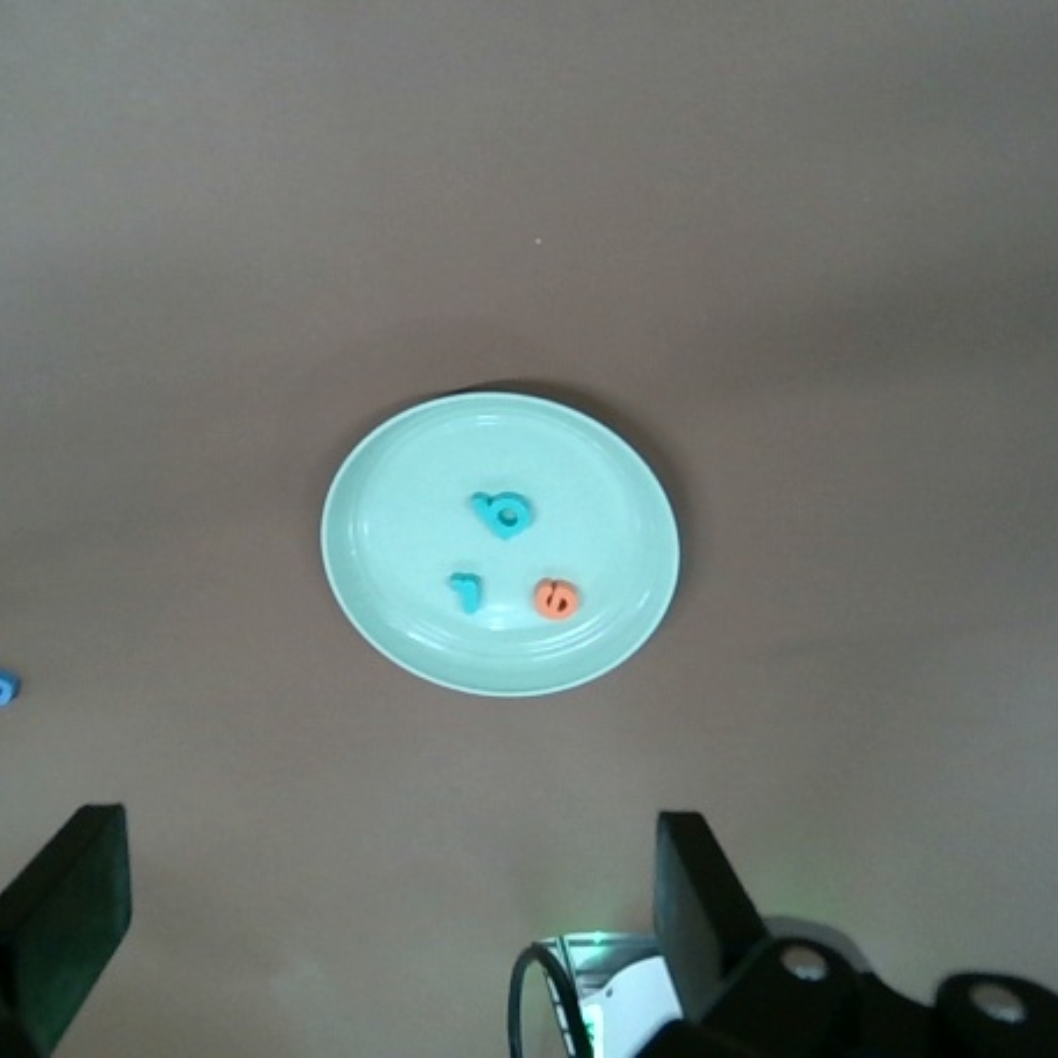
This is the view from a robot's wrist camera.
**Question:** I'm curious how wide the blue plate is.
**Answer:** 19.6 cm

